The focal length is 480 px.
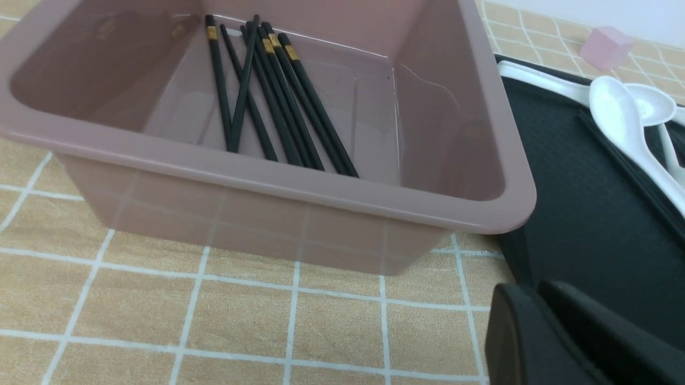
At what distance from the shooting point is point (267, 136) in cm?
32.9

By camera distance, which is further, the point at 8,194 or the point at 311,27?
the point at 311,27

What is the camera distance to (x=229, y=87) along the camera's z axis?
0.359 m

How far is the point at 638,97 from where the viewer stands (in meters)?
0.452

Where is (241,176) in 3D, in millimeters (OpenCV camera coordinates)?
(-38, -8, 177)

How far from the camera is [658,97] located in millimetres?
453

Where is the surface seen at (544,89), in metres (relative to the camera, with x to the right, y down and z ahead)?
(0.192, -0.105, 0.466)

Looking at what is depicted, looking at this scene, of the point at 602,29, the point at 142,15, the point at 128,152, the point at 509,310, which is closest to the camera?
the point at 509,310

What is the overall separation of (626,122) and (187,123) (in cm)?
36.4

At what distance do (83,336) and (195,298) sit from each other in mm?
50

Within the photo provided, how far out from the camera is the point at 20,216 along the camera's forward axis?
0.803 ft

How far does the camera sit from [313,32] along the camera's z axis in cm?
43.6

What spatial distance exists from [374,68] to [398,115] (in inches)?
2.69

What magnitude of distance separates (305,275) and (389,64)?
0.253 m

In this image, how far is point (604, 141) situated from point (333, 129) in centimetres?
25.0

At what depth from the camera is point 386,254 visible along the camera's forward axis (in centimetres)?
24.5

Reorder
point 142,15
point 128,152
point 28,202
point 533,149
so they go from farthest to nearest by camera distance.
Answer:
point 533,149, point 142,15, point 28,202, point 128,152

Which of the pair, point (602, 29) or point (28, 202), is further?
point (602, 29)

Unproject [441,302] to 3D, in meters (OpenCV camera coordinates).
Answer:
(0.055, 0.059, 0.273)

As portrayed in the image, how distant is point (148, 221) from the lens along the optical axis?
9.31 inches

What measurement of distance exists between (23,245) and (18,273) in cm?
1.6

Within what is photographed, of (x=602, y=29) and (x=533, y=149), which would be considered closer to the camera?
(x=533, y=149)

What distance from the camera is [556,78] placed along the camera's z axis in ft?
1.520
